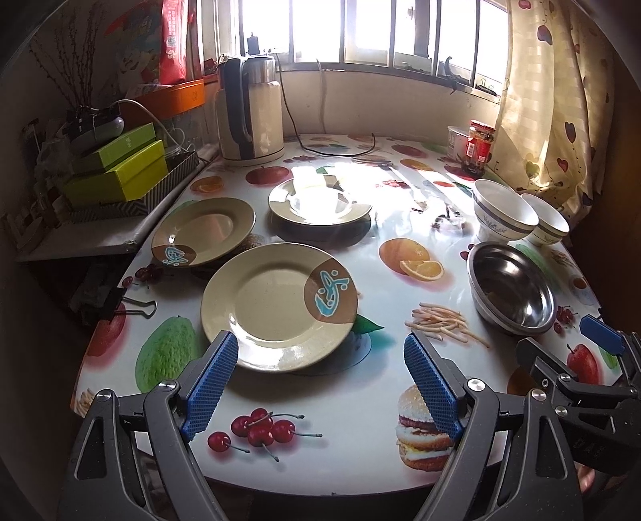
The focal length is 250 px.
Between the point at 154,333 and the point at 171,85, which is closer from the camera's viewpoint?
the point at 154,333

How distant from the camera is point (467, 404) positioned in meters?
0.063

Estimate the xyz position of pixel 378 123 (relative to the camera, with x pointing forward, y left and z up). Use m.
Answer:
(0.625, -0.179, 0.431)

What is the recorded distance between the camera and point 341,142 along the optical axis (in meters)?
0.586

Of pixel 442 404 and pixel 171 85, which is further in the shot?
pixel 171 85

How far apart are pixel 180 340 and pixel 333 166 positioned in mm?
407

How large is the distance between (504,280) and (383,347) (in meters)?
0.183

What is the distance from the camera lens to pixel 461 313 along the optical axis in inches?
8.75

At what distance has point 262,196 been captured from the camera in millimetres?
377

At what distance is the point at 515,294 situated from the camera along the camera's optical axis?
8.92 inches

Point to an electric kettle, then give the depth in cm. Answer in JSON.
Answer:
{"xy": [250, 116], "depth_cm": 40.0}

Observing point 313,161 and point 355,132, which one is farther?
point 355,132

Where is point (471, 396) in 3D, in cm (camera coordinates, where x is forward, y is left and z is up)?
(6.3, -5.2, -4.3)

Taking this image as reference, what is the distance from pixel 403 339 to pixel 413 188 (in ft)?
0.986

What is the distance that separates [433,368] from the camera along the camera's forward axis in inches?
3.24

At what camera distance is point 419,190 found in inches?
15.77

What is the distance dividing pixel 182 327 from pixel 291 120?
0.636 metres

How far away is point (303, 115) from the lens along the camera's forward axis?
0.613 m
